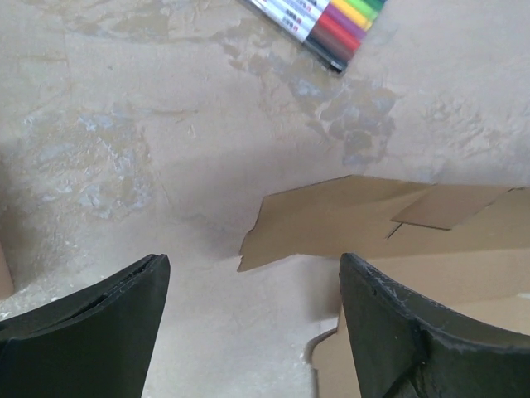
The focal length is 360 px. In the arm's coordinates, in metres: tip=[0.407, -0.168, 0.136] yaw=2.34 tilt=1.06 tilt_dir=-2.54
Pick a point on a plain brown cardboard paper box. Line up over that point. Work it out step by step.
Plain brown cardboard paper box: pixel (469, 242)
Going straight down, the gripper lands at: (214, 268)
Gap right in the picture ~ 0.210 m
Gap up in the picture ~ 0.022 m
Picture right, in the arm's axes = (cos(yaw), sin(yaw)) = (cos(2.34), sin(2.34)) = (-0.696, 0.718)
Picture up, in the arm's axes = (-sin(yaw), cos(yaw)) = (-0.718, -0.696)
Move = gap right * picture right + gap up * picture up = 0.210 * (-0.696, 0.718) + 0.022 * (-0.718, -0.696) = (-0.162, 0.135) m
Target = tip + move = (0.407, -0.168) + (-0.162, 0.135) = (0.245, -0.033) m
Length of the move = sqrt((-0.162)**2 + 0.135**2) = 0.211 m
Lined up to begin with (within 0.02 m)? 0.211 >= 0.02, so no
